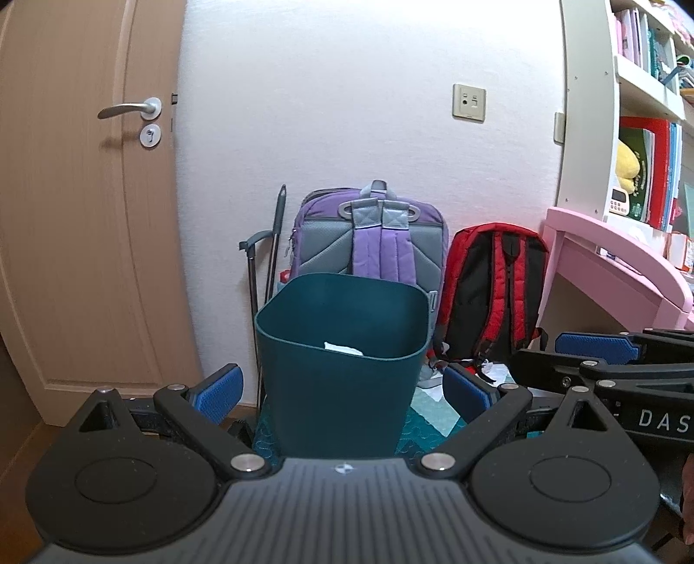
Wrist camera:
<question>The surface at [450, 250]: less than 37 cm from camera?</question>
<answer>no</answer>
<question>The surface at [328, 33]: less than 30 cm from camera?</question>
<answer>no</answer>
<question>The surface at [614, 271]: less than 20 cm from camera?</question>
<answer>no</answer>
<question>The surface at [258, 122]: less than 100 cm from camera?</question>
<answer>yes</answer>
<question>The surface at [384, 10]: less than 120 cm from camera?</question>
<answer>yes</answer>
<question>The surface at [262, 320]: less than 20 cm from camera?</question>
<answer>no</answer>
